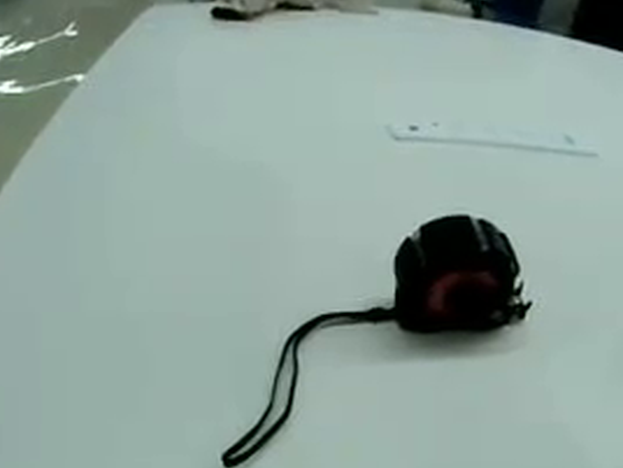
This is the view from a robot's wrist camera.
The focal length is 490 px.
estimated 3D distance, the tape measure at pixel (456, 275) to pixel (94, 24): 386 cm
viewer distance to the tape measure at pixel (456, 275): 31 cm
pixel (270, 133) or pixel (489, 5) in front: pixel (270, 133)
pixel (347, 133) observed depth: 57 cm
pixel (389, 187) vs pixel (235, 296) depth delta: 12 cm
